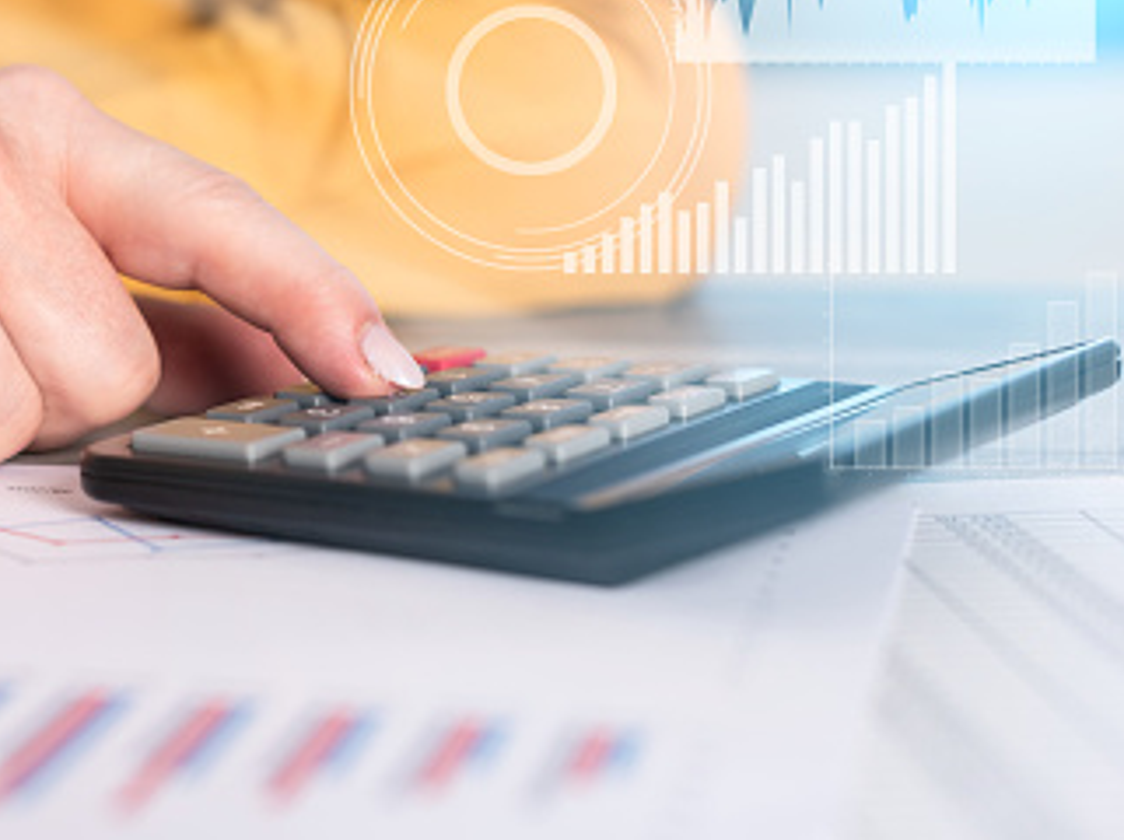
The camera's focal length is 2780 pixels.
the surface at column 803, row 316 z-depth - 56.1 cm
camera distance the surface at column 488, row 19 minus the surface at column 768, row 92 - 8.9 cm
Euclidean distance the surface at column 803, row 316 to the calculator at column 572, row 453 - 10.8 cm
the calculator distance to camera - 47.3 cm
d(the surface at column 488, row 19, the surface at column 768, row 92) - 10.3 cm
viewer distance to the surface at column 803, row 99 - 55.4 cm
